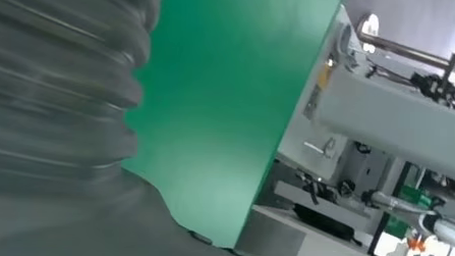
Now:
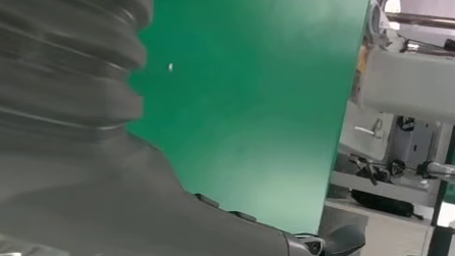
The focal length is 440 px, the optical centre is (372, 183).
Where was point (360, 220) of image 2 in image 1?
[298, 236]
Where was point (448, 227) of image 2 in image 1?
out of view
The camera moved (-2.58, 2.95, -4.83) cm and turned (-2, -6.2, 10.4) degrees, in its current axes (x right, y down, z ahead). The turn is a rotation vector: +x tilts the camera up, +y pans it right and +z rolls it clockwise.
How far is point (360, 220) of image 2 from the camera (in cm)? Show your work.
In image 1: (298, 236)
Lens distortion: small
With the camera's turn undone = (298, 236) rotated by (2, 6.2, -10.4) degrees = (355, 228)
Shift in y = 228 − 220 = 8 px, too small to triangulate
Depth ≈ 198.5 cm
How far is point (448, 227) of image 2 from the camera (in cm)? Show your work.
In image 1: out of view, so can't triangulate
Depth ≈ 193.1 cm
